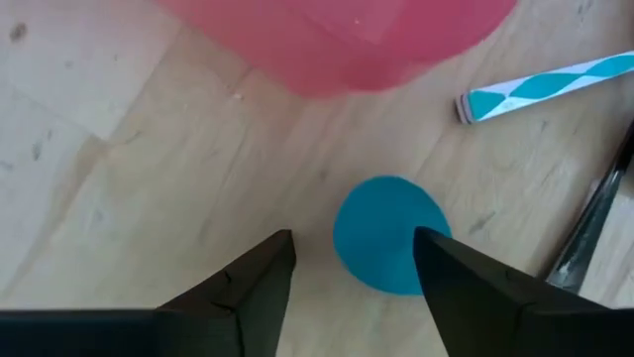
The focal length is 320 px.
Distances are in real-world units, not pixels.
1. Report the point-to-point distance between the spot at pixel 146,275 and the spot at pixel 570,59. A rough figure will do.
161 mm.
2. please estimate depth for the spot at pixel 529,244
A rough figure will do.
115 mm.
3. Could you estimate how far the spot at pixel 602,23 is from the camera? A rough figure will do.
115 mm.
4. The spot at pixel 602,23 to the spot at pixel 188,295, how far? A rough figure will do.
159 mm.
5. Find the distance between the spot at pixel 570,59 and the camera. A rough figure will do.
114 mm.
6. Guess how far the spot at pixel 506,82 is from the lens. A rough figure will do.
110 mm.
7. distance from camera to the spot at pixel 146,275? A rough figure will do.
97 mm.
